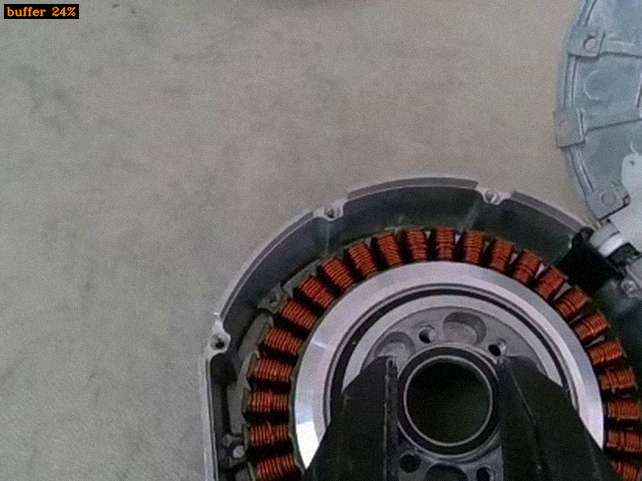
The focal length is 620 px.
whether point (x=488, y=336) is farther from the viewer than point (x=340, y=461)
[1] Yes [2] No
[1] Yes
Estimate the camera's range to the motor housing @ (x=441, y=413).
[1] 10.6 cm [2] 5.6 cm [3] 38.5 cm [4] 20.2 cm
[1] 10.6 cm
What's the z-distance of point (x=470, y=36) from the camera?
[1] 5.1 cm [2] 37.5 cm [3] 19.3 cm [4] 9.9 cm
[3] 19.3 cm
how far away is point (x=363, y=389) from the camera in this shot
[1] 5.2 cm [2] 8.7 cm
[2] 8.7 cm
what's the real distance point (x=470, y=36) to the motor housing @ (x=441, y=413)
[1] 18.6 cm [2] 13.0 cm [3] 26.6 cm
[2] 13.0 cm
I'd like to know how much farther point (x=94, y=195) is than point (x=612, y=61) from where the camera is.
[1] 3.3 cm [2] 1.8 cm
[1] 3.3 cm
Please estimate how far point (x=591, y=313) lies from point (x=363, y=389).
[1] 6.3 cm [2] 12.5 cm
[1] 6.3 cm
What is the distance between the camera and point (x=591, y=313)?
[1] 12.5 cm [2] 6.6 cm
[1] 12.5 cm
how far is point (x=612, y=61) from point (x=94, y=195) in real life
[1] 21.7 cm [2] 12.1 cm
[2] 12.1 cm
